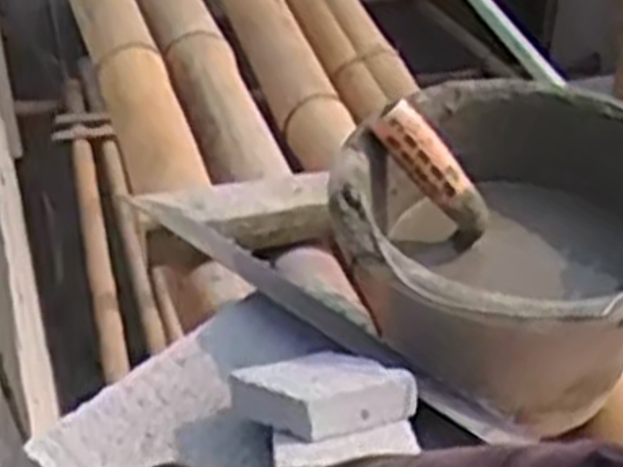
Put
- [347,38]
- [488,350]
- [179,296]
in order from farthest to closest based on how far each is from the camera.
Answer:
[347,38]
[179,296]
[488,350]

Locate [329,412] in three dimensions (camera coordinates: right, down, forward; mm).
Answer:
(9, 92, 590)

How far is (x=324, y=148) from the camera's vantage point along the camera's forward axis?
1.075m

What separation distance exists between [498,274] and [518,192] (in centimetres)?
6.3

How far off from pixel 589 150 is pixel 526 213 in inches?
2.67

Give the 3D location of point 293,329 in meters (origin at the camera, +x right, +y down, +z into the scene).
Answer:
(-0.011, 0.058, 0.693)

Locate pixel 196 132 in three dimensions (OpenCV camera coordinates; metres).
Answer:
(-0.105, -0.092, 1.050)

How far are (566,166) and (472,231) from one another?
0.291 ft

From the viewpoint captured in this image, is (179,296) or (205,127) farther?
(205,127)

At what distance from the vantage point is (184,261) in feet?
2.852

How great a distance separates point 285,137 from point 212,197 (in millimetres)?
242

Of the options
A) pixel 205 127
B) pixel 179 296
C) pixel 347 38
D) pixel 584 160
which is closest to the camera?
pixel 584 160

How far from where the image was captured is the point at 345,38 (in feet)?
3.927

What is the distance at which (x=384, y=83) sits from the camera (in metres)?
1.157

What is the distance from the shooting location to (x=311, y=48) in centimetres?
120.1

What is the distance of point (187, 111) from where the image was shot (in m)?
1.085

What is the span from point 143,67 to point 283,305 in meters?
0.468

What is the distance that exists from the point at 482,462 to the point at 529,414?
0.405 meters

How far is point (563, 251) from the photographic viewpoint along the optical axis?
78.1 centimetres

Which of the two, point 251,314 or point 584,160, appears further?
point 584,160

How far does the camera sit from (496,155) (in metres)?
0.820

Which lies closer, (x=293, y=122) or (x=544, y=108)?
(x=544, y=108)

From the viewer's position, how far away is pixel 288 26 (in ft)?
4.080
